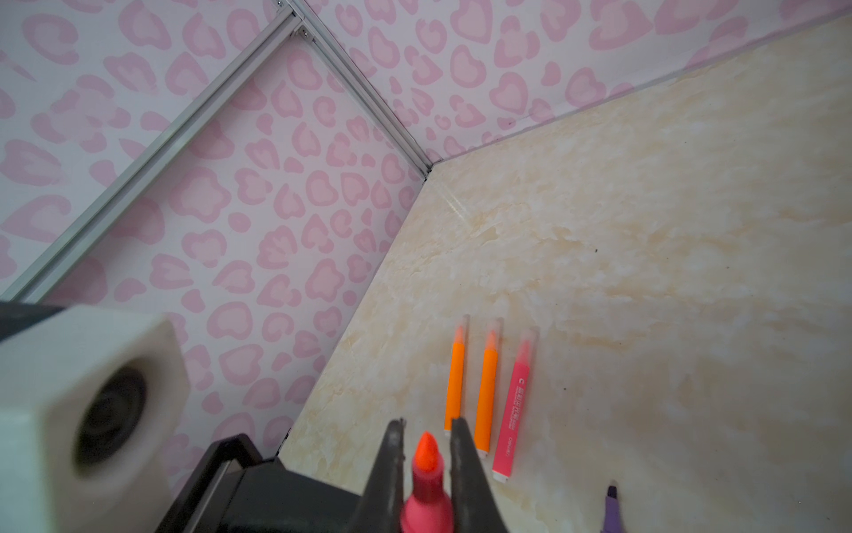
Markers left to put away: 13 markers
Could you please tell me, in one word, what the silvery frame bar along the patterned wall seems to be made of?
Metal
Along the tool's pointing axis, how far past the tip is the pink-red pen at (x=514, y=407) (centimeters)? Just the number.
13.3
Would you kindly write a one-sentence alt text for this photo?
A gripper holds a marker above a beige surface where more colourful markers lie, with a heart-patterned wall behind.
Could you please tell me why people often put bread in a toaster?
People toast bread to make it warm, crisp and browned.
What's the horizontal offset of the pink-red pen at (x=514, y=407) from the tool tip in this view (centimeters)? Just the number. Use signs: + is right.
8.8
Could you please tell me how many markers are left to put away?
There are 13 markers left to put away.
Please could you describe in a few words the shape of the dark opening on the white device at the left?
Round, like a circle
